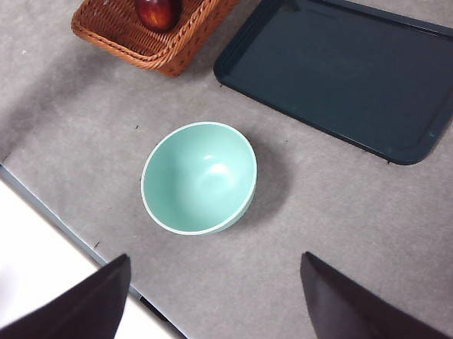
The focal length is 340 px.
1. By how much should the gripper move forward to bring its tips level with the dark tray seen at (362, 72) in millimetres? Just the number.
296
2. Q: how far are the fingertips from the teal bowl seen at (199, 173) in millimetres? Just the number.
268
3. The dark tray — how much sideways and how much up or down to line up in millimetres?
right by 163, up by 47
